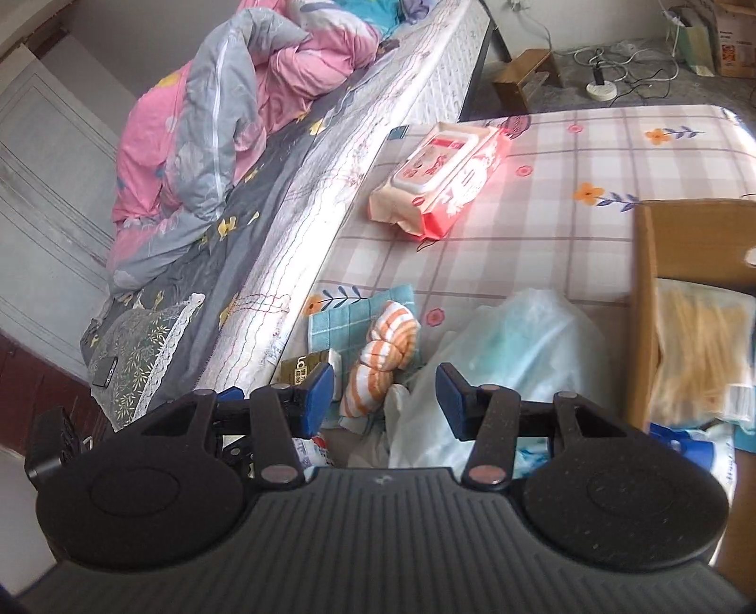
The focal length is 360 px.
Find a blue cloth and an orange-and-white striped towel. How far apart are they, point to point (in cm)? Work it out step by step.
Blue cloth: pixel (382, 13), depth ≈ 99.2 cm
Orange-and-white striped towel: pixel (392, 335), depth ≈ 32.5 cm
Gap in the image plane ≈ 103.0 cm
Depth gap = 99.2 - 32.5 = 66.7 cm
Distance = √(gap in the image plane² + depth gap²) = √(103.0² + 66.7²) = 122.7 cm
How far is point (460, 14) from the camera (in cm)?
89.0
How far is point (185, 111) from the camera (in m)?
0.736
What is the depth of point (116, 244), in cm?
100.5
